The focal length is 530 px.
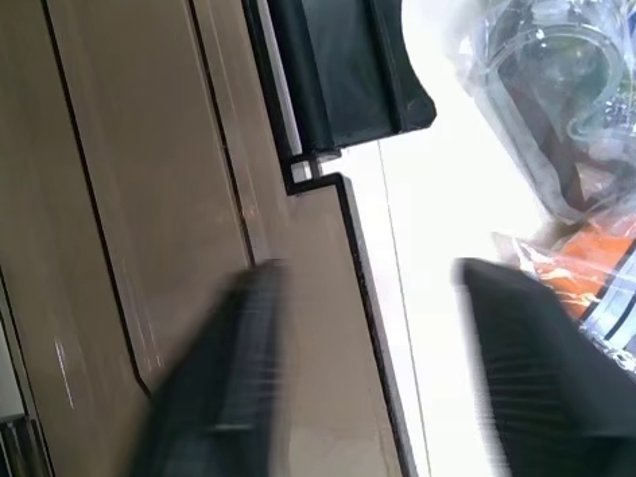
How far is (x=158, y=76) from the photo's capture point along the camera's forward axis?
111mm

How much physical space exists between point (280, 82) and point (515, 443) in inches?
3.11

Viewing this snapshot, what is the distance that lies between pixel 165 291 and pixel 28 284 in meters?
0.034

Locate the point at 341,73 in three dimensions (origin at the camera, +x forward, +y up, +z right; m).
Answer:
(0.113, 0.035, 0.005)

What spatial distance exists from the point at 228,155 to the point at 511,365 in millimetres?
67

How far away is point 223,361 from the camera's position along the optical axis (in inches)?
2.75

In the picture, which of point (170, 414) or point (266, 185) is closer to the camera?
point (170, 414)

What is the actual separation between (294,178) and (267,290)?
28mm

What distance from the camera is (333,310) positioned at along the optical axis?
0.364 ft

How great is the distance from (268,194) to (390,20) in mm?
45

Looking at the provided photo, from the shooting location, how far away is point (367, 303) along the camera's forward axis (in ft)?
0.361

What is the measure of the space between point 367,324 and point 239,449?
5.2 centimetres

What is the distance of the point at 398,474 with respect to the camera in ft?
0.367

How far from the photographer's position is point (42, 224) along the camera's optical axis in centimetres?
11.7

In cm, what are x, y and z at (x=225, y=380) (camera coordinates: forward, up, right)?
(6.7, -1.8, -1.2)

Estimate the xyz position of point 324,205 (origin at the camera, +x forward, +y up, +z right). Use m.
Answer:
(0.110, 0.007, 0.001)

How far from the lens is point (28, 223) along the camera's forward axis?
4.64 inches

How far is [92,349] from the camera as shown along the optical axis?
12.0cm

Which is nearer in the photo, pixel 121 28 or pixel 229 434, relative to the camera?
pixel 229 434

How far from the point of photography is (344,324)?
0.111 m

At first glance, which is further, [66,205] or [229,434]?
[66,205]
